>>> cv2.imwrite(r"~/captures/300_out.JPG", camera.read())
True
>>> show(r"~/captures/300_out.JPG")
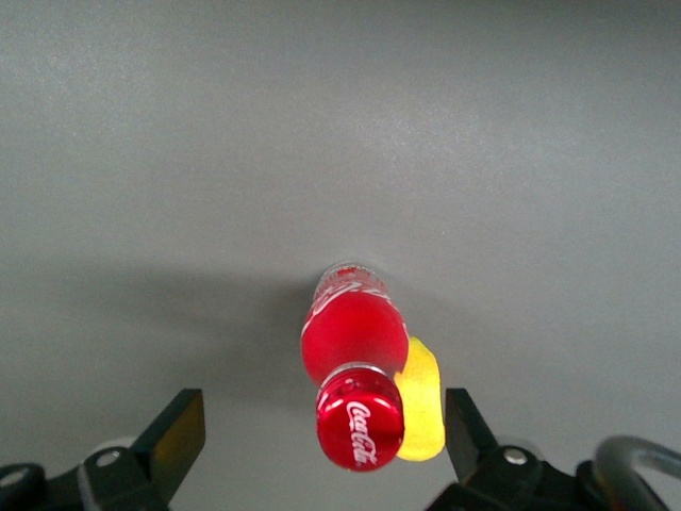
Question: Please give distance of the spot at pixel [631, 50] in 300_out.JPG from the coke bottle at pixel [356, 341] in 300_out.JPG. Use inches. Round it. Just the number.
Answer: 11

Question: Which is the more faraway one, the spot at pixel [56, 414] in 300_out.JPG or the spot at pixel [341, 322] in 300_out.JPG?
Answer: spot at pixel [56, 414] in 300_out.JPG

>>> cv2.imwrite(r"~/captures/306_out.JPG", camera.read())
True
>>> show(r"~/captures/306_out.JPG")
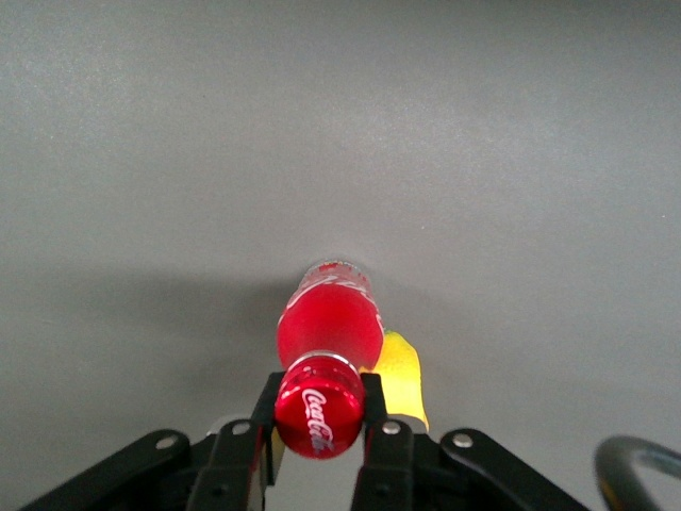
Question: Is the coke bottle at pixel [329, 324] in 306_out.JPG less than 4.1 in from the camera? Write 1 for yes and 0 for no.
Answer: 0

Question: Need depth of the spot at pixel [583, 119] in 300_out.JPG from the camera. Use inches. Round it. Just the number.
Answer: 11

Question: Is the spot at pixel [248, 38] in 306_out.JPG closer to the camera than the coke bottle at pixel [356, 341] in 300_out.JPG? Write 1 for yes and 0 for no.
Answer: 0

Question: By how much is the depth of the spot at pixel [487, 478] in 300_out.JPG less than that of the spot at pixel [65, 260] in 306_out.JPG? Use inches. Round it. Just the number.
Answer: 8

